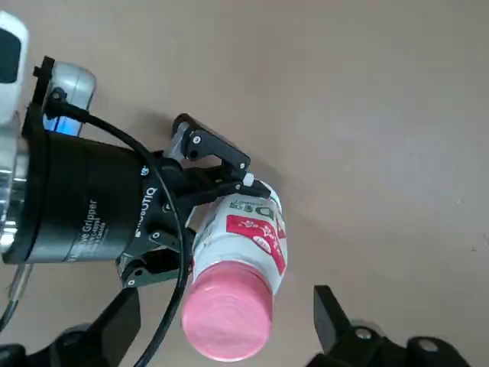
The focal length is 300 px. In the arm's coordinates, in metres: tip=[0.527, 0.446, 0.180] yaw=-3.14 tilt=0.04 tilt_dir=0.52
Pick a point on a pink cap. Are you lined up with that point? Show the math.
Pink cap: at (228, 313)
Spot straight below the gripper: (229, 288)
Gap right in the image ≈ 0.002 m
Gap up in the image ≈ 0.003 m
Image right, in the arm's axes = (cos(yaw), sin(yaw)) = (cos(-3.14), sin(-3.14)) = (-1.000, -0.002)
Image up, in the arm's axes = (-sin(yaw), cos(yaw)) = (0.002, -1.000)
Move = gap right × image right + gap up × image up = 0.002 × (-1.000, -0.002) + 0.003 × (0.002, -1.000) = (-0.002, -0.003) m
Target = tip + move = (0.527, 0.446) + (-0.002, -0.003) = (0.525, 0.443) m
Length of the move = √((-0.002)² + (-0.003)²) = 0.004 m
Lined up (within 0.02 m)? 0.004 < 0.02, so yes
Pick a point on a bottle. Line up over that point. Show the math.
Bottle: at (242, 233)
Spot straight below the gripper: (229, 288)
Gap right in the image ≈ 0.006 m
Gap up in the image ≈ 0.026 m
Image right, in the arm's axes = (cos(yaw), sin(yaw)) = (cos(-3.14), sin(-3.14)) = (-1.000, -0.002)
Image up, in the arm's axes = (-sin(yaw), cos(yaw)) = (0.002, -1.000)
Move = gap right × image right + gap up × image up = 0.006 × (-1.000, -0.002) + 0.026 × (0.002, -1.000) = (-0.006, -0.026) m
Target = tip + move = (0.527, 0.446) + (-0.006, -0.026) = (0.521, 0.420) m
Length of the move = √((-0.006)² + (-0.026)²) = 0.027 m
Already lined up (within 0.02 m)? 0.027 ≥ 0.02, so no
